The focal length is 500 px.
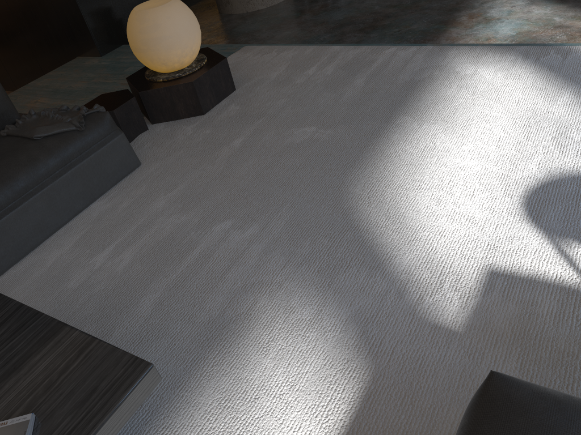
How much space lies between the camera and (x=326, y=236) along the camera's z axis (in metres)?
2.03

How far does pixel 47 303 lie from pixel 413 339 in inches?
58.0

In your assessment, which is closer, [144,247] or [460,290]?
[460,290]

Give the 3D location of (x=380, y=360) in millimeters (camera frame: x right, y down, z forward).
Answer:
(272, 434, 1524)

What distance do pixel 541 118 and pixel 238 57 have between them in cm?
238

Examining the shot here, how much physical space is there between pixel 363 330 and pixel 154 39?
2.27 m

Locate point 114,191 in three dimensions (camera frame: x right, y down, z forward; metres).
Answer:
(-0.94, -0.14, 2.69)

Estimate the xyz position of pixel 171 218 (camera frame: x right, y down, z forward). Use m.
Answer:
(-0.56, 0.00, 2.37)

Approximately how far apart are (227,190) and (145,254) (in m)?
0.52

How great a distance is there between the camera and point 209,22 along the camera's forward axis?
6.69 metres

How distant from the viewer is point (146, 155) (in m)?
2.95

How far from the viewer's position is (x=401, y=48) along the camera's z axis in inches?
134

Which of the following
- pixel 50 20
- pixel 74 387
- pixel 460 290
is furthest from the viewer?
pixel 50 20

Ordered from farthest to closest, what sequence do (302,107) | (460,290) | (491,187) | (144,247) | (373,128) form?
(302,107)
(373,128)
(144,247)
(491,187)
(460,290)

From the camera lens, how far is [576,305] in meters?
1.54

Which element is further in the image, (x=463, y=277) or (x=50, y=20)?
(x=50, y=20)

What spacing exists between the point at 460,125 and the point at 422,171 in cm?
42

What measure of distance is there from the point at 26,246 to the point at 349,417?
68.8 inches

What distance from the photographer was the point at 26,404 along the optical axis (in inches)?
50.2

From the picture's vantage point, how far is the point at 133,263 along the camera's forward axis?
2157mm

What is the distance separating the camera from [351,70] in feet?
10.9

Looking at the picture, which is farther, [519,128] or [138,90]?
[138,90]

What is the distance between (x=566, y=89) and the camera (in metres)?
2.55
